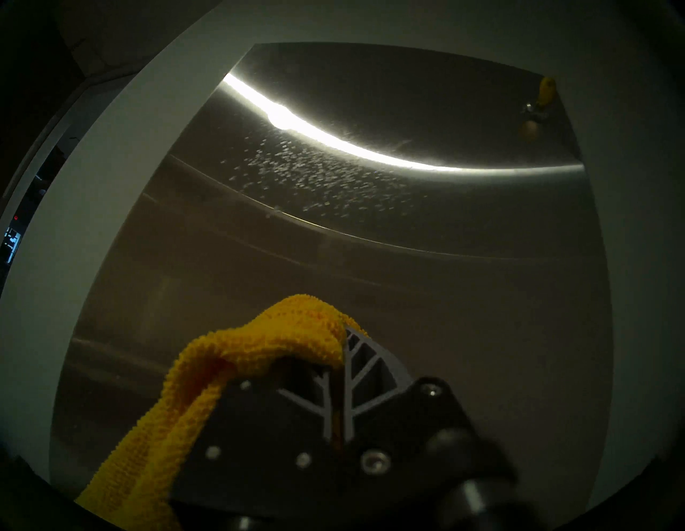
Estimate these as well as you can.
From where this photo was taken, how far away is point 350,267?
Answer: 13.3 cm
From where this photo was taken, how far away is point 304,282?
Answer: 13.2 cm
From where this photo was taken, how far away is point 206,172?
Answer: 16.9 cm
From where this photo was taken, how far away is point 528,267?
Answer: 12.5 cm
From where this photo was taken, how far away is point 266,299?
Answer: 13.0 cm
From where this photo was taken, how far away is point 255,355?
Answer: 8.1 cm
